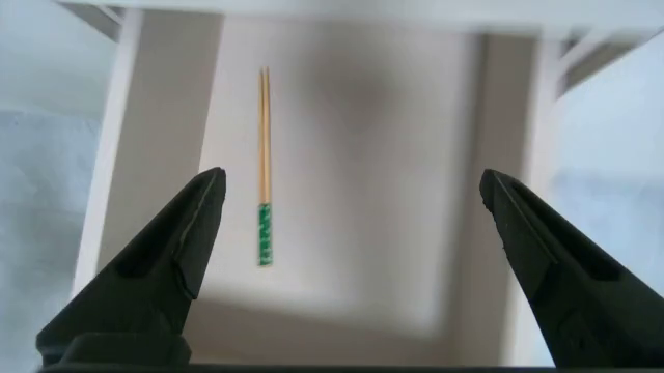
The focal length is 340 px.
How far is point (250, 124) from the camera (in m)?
0.407
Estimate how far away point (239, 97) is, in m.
0.409
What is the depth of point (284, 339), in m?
0.394
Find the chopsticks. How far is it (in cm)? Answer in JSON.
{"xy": [264, 165], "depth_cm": 40.2}
